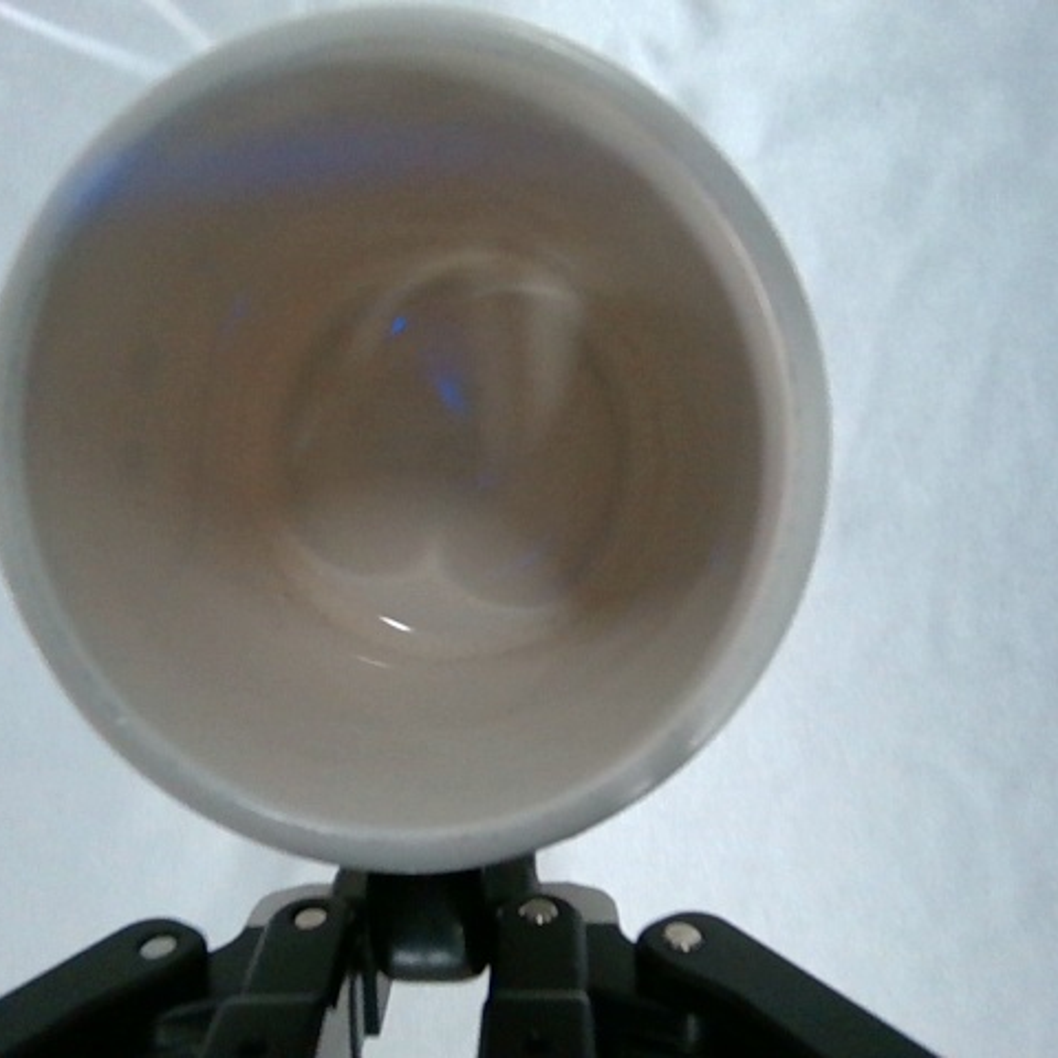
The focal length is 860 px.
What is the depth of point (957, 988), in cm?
27.6
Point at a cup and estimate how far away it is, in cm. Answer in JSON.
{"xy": [402, 428], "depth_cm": 17.3}
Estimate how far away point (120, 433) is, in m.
0.121
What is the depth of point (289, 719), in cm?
11.8
